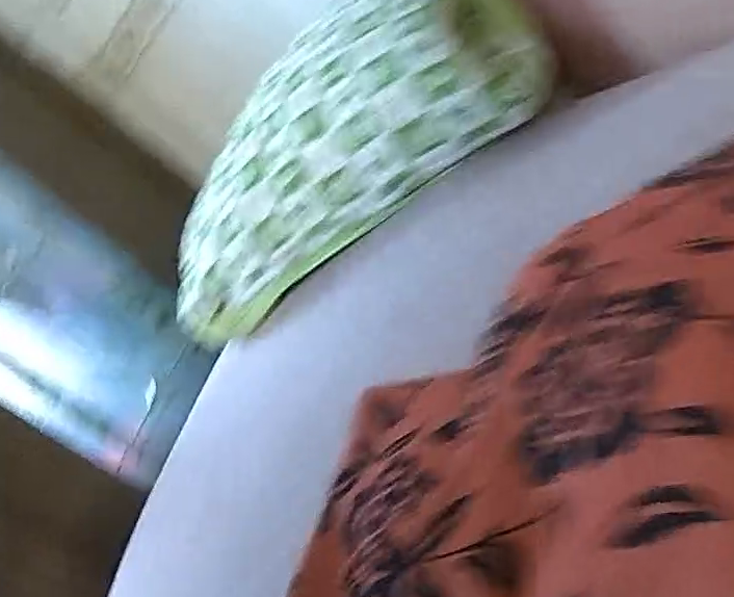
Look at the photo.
Question: How far is the spot at (x=377, y=417) from where the picture was taken?
Answer: 34.6 centimetres

Question: From where the camera stands, is the spot at (x=388, y=177) or the spot at (x=204, y=123) closer?
Answer: The spot at (x=388, y=177)

Question: Which is the far one, the spot at (x=110, y=476) or the spot at (x=155, y=76)?
Answer: The spot at (x=155, y=76)

